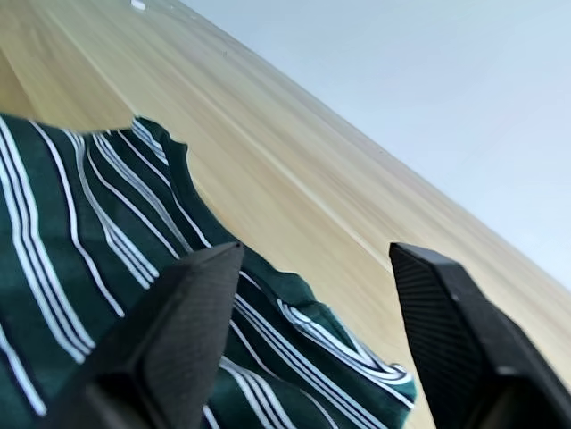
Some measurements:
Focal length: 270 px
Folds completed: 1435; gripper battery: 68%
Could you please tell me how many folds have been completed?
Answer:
1435 folds
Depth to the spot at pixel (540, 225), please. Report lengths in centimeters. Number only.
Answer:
48.6
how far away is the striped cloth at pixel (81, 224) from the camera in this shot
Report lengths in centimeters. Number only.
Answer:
15.2
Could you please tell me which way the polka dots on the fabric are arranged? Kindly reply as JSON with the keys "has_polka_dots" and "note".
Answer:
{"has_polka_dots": false, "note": "The fabric has stripes rather than polka dots."}
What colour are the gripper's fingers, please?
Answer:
Black or dark grey
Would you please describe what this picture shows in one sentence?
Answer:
A gripper's two fingers are held over a dark green fabric with pale stripes, lying on a light wood-grain surface with a plain pale area beyond it.
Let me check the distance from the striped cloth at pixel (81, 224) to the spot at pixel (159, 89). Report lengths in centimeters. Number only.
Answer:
25.3
